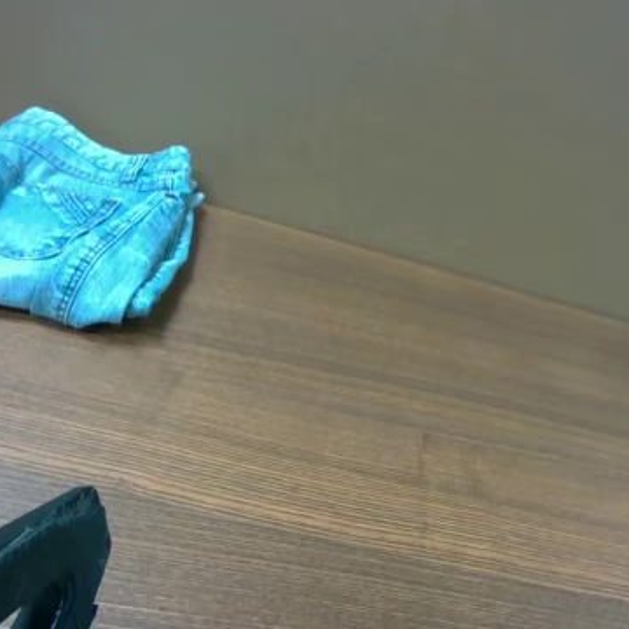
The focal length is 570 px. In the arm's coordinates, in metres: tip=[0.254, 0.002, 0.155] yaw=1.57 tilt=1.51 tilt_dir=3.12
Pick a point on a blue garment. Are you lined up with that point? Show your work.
Blue garment: at (32, 221)
Going straight down, the gripper lands: below the picture
Gap right in the picture ≈ -0.230 m
Gap up in the picture ≈ 0.333 m
Picture right, in the arm's axes = (cos(yaw), sin(yaw)) = (cos(1.57), sin(1.57)) = (0.001, 1.000)
Picture up, in the arm's axes = (-sin(yaw), cos(yaw)) = (-1.000, 0.001)
Move = gap right × picture right + gap up × picture up = -0.230 × (0.001, 1.000) + 0.333 × (-1.000, 0.001) = (-0.333, -0.230) m
Target = tip + move = (0.254, 0.002) + (-0.333, -0.230) = (-0.079, -0.228) m
Distance to move = √((-0.333)² + (-0.230)²) = 0.405 m
Lined up (within 0.02 m)? 0.405 ≥ 0.02, so no
